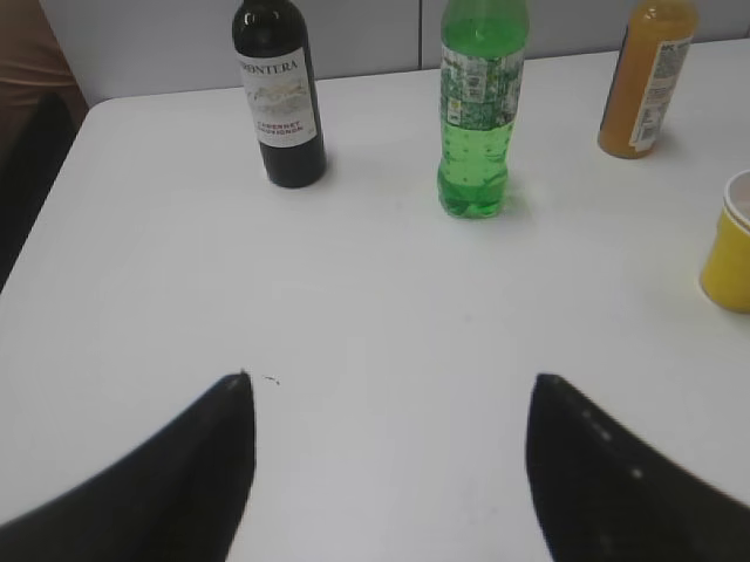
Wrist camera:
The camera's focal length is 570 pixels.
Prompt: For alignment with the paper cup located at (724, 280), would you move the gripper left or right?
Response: right

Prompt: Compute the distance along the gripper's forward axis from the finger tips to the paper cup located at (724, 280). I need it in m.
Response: 0.27

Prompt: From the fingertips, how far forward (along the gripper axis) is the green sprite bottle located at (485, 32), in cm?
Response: 29

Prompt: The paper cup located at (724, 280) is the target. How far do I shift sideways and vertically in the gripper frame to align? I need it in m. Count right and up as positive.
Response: (0.24, -0.08)

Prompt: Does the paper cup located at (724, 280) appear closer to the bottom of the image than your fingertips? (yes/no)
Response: No

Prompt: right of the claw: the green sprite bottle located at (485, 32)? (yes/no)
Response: Yes

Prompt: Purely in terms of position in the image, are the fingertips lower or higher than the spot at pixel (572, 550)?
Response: Higher

